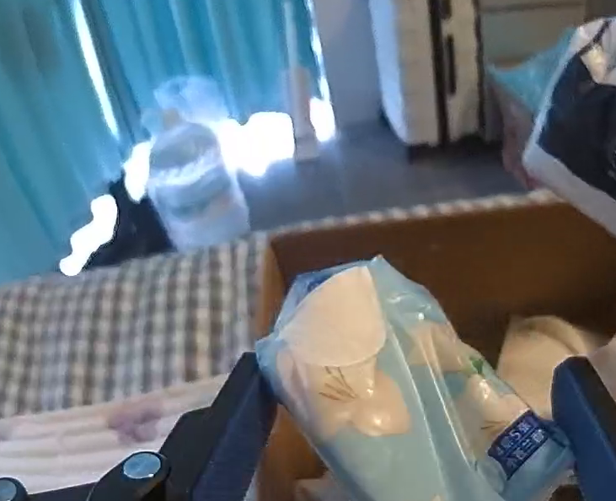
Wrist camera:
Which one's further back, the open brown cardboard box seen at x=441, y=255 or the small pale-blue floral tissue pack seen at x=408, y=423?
open brown cardboard box
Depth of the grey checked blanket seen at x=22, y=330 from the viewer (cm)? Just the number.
40.4
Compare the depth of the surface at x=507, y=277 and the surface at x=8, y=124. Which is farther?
surface at x=8, y=124
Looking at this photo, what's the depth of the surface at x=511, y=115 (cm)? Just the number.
141.4
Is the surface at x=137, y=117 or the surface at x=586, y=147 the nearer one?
surface at x=586, y=147
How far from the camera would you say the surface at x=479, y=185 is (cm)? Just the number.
161.9
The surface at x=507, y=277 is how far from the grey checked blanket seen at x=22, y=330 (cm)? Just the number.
39.0
